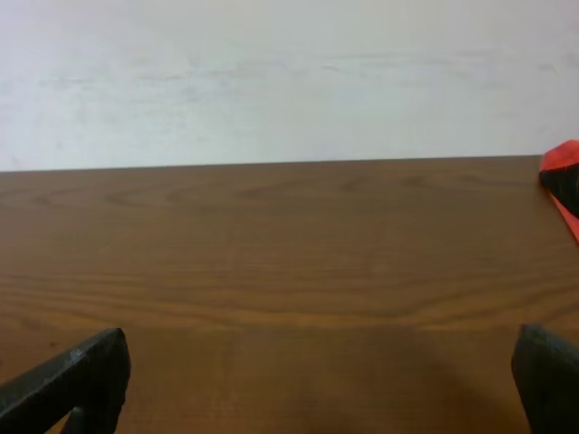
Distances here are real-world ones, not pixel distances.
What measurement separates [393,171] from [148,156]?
0.383 meters

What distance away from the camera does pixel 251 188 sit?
1.819ft

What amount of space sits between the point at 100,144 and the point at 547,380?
0.678m

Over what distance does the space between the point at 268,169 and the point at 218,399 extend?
0.387m

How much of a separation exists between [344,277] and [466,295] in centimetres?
11.1

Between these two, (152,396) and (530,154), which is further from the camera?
(530,154)

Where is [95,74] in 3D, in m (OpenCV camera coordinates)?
(-0.279, -0.207, 0.583)

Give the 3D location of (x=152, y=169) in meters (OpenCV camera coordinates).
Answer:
(-0.219, -0.077, 0.647)

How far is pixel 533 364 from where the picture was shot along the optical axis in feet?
0.274

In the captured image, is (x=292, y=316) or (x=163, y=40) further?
(x=163, y=40)

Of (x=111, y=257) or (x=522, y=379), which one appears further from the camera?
(x=111, y=257)

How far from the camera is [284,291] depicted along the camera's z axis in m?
0.365

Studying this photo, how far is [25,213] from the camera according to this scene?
0.550m

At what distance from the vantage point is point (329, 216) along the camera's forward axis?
0.473m

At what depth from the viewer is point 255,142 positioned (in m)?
0.604

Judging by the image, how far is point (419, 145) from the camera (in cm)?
57.9

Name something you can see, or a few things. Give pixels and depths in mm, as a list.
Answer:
- pale wall [296,72]: 546 mm

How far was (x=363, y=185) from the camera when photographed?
535 millimetres
